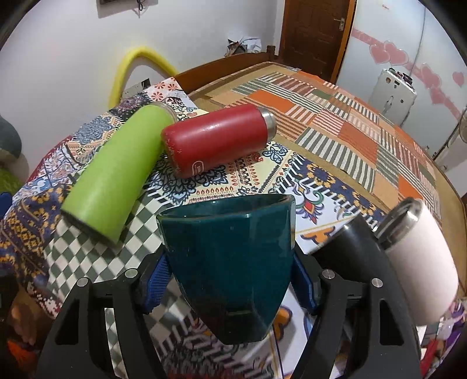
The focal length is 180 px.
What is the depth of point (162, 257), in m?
0.089
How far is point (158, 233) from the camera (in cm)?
16.4
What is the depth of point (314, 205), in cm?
18.5
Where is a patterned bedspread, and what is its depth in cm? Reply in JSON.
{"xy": [292, 163], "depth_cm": 22.1}
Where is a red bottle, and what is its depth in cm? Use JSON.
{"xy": [216, 140], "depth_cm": 17.2}
